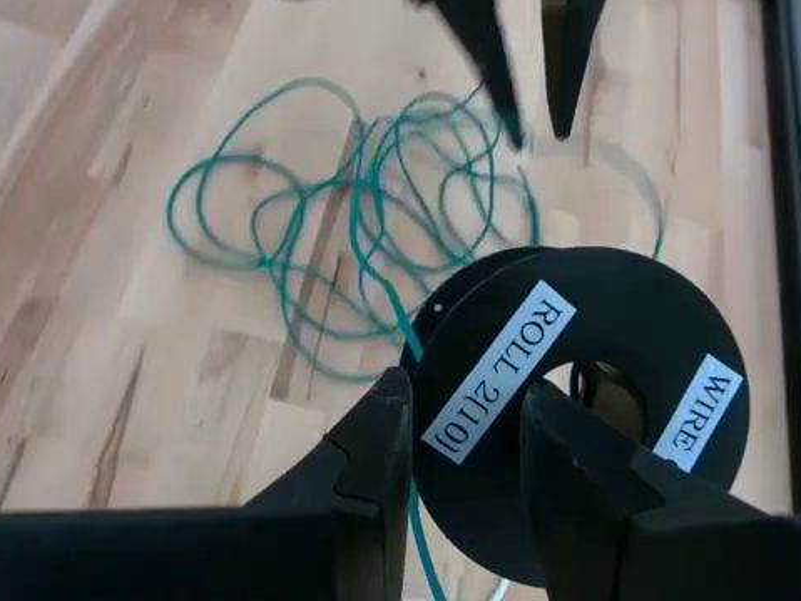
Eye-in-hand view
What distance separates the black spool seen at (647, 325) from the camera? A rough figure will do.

Around 10 centimetres.

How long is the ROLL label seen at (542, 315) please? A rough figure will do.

Around 4 centimetres.

